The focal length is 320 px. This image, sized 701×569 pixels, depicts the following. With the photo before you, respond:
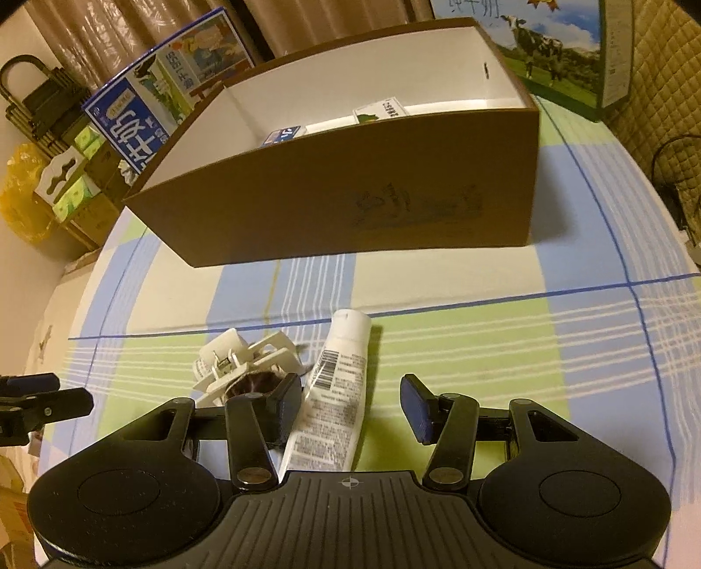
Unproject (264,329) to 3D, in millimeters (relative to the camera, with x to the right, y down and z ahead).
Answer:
(-71, 22, 269)

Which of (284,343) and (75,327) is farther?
(75,327)

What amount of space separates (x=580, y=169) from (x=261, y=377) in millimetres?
334

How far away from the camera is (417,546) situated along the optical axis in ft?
0.131

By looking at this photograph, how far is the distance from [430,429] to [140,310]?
1.250 feet

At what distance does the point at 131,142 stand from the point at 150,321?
13.48 inches

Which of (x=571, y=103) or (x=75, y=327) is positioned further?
(x=75, y=327)

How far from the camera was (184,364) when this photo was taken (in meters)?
0.281

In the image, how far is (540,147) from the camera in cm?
27.1

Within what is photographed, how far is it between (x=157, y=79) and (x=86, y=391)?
0.479m

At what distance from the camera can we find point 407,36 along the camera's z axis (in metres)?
0.279

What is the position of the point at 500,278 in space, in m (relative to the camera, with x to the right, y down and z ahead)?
(0.110, -0.018, 0.223)

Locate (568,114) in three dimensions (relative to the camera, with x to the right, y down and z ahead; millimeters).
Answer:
(268, -231, 284)

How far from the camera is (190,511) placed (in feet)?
0.143

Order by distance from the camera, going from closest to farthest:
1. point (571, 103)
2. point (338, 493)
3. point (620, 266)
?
point (338, 493) → point (620, 266) → point (571, 103)

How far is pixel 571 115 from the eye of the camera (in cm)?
28.1

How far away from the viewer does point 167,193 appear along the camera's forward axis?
0.763ft

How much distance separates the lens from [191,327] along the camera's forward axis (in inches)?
11.81

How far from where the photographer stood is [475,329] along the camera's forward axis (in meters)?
0.212

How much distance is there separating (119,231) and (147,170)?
0.986ft

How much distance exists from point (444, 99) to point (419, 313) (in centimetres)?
30.0

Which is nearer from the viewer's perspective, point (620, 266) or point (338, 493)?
point (338, 493)

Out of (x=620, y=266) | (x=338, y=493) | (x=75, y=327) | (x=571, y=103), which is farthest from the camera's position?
(x=75, y=327)
